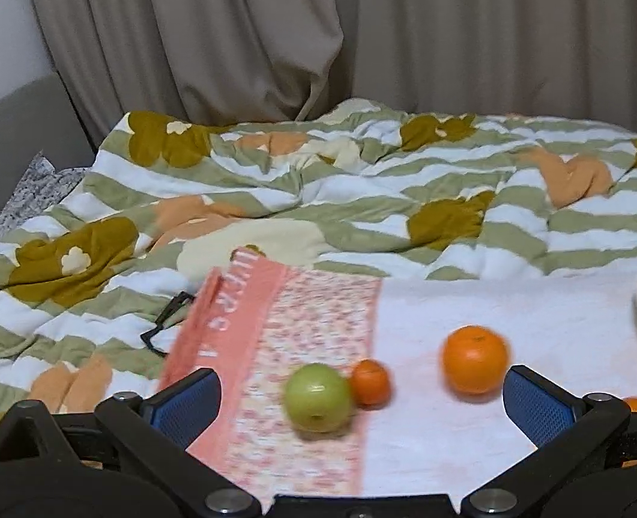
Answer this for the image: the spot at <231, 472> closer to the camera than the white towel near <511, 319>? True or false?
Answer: true
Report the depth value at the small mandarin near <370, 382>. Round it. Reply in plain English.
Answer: Measured from the camera, the small mandarin near <370, 382> is 34 centimeters away.
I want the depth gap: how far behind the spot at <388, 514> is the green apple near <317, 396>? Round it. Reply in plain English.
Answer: The green apple near <317, 396> is more remote from the camera than the spot at <388, 514> by 26 centimeters.
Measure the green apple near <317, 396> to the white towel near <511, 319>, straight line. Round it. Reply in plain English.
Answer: Measured point to point, the green apple near <317, 396> and the white towel near <511, 319> are 21 centimeters apart.
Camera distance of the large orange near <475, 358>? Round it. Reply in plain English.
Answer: Relative to the camera, the large orange near <475, 358> sits at a depth of 33 centimeters.
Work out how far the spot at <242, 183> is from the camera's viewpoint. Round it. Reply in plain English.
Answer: Seen from the camera, the spot at <242, 183> lies at a depth of 105 centimeters.
